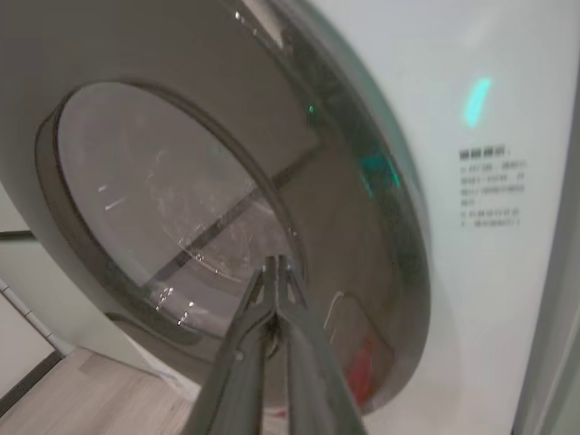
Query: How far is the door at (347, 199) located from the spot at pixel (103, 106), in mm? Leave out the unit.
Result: 225
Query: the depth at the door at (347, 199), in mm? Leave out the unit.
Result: 176
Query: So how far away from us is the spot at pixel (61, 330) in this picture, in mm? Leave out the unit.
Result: 839
